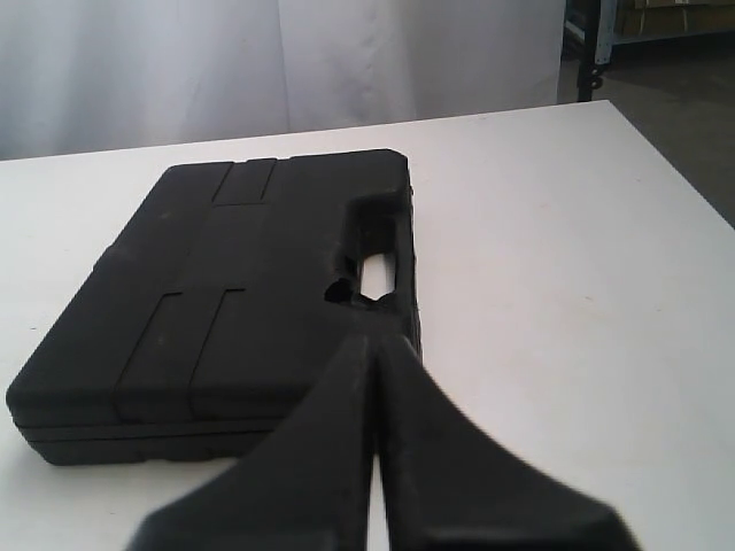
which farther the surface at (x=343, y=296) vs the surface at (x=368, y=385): surface at (x=343, y=296)
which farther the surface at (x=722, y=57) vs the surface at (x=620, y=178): surface at (x=722, y=57)
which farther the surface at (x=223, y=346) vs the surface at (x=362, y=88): surface at (x=362, y=88)
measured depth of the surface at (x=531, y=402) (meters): 0.33
